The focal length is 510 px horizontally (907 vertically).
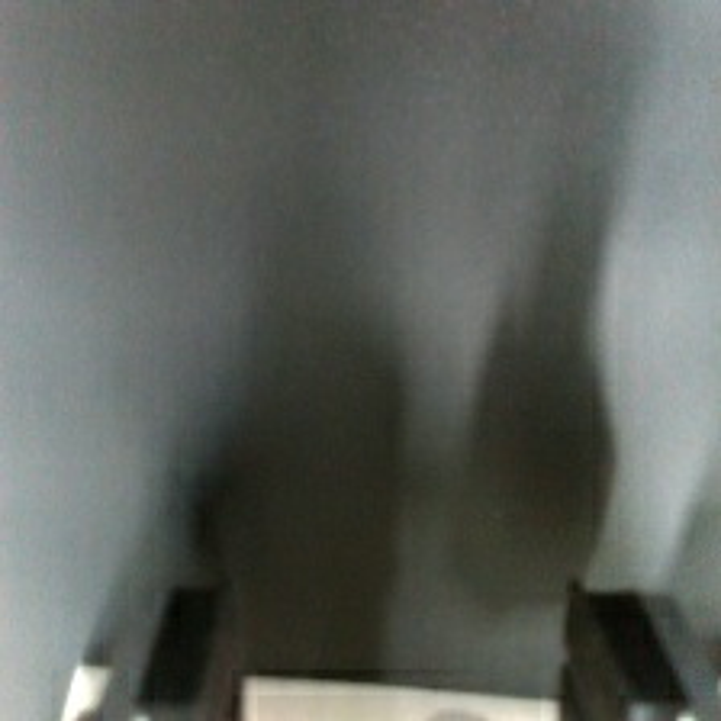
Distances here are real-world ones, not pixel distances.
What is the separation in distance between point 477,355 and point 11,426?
0.219 ft

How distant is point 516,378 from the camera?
0.073 m

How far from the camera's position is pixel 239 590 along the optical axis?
0.086 m

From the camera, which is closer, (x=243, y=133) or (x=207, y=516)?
(x=243, y=133)

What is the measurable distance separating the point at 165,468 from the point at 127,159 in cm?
2.8

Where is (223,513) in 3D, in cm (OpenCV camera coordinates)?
(-2.2, 1.4, 8.0)

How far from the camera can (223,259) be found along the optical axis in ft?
0.214

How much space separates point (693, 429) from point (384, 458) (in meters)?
0.047

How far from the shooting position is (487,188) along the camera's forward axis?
0.063 meters

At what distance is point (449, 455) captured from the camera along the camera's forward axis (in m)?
0.078

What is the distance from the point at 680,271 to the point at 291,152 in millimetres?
53

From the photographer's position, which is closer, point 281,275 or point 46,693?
point 281,275

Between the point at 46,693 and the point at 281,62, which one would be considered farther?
the point at 46,693

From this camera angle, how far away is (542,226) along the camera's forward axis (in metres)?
0.065

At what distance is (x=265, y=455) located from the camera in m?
0.076

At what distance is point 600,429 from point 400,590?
1.39 inches

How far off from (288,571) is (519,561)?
0.039 meters

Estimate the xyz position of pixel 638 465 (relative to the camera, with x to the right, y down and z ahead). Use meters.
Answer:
(0.043, 0.010, 0.080)

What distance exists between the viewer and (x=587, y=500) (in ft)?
0.269

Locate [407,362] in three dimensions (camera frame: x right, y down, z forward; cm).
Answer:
(0.6, 0.1, 7.2)

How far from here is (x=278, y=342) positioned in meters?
0.070
